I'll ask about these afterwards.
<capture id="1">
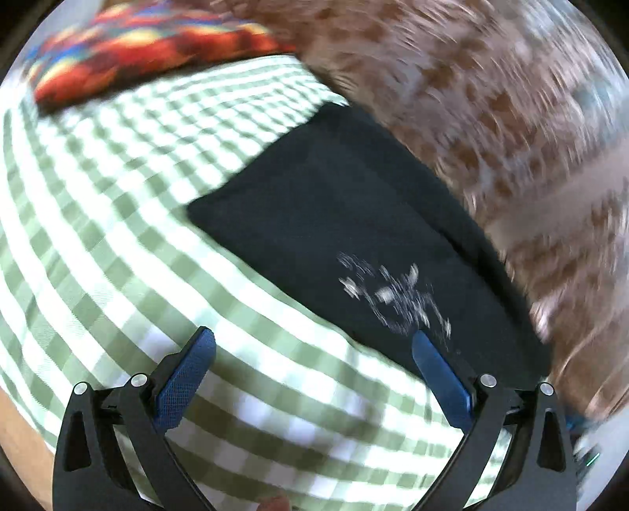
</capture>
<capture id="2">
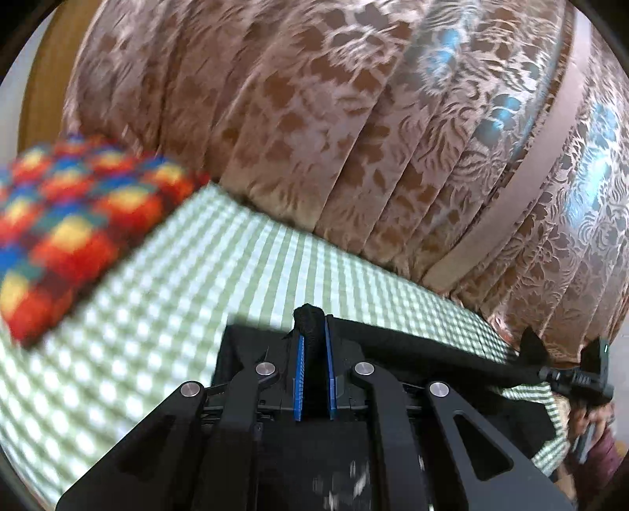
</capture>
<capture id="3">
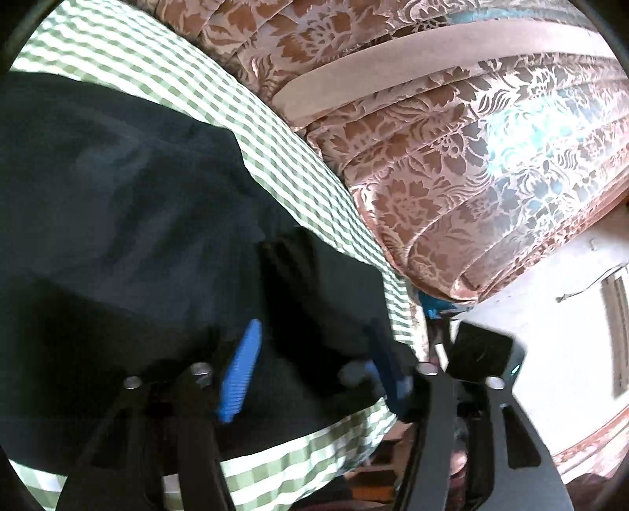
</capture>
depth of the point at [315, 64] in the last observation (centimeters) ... 30.6
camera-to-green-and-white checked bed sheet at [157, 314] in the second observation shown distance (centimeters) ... 22.3
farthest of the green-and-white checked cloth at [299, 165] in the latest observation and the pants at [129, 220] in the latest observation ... green-and-white checked cloth
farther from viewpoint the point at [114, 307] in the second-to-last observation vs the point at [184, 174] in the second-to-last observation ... point at [184, 174] in the second-to-last observation
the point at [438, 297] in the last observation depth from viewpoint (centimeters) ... 82.0
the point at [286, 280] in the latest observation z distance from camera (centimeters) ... 18.0
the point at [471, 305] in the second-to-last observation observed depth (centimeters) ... 63.2
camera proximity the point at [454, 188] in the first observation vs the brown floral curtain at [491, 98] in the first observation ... brown floral curtain at [491, 98] in the first observation
